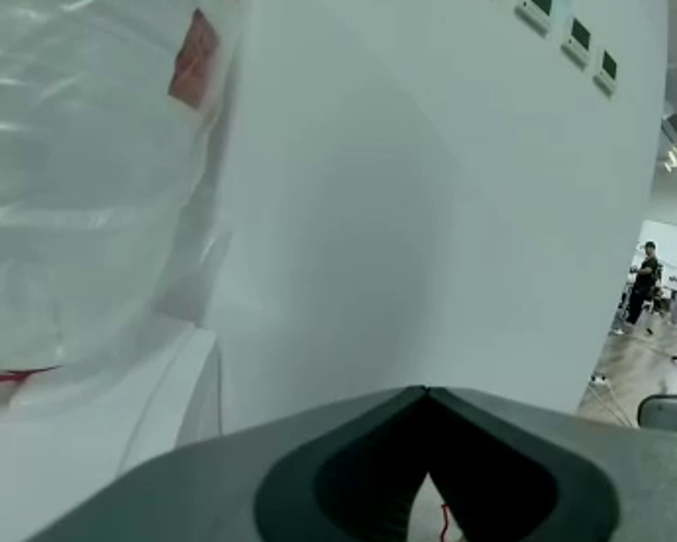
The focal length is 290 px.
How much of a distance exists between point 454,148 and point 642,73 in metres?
0.672

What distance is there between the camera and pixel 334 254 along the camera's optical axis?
376mm

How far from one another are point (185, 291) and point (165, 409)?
0.512ft

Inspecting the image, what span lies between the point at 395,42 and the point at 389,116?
0.328 feet

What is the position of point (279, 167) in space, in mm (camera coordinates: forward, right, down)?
(331, -70, -114)

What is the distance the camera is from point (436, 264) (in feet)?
1.359

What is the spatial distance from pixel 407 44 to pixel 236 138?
0.241 meters

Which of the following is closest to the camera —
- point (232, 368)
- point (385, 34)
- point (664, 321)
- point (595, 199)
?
point (385, 34)

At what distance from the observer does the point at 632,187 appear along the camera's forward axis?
19.12 inches

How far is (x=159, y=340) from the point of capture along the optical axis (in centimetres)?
28.1

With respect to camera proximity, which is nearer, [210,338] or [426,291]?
[210,338]

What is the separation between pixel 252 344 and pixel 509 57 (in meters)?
0.559

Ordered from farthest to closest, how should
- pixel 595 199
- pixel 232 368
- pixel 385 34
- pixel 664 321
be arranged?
pixel 664 321
pixel 595 199
pixel 232 368
pixel 385 34

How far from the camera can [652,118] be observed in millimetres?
439

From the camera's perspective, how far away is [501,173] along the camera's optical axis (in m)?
0.394

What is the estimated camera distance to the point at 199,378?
0.260m

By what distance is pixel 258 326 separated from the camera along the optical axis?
0.380 meters

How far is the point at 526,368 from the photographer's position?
1.794 feet

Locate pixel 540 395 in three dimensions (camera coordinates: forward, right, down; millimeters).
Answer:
(599, 480, 329)

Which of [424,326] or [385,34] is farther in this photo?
[424,326]

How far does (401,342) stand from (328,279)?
0.154m

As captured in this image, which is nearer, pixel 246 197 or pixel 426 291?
pixel 246 197

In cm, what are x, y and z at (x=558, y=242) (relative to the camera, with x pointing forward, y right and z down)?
(46.5, 42.0, -4.9)
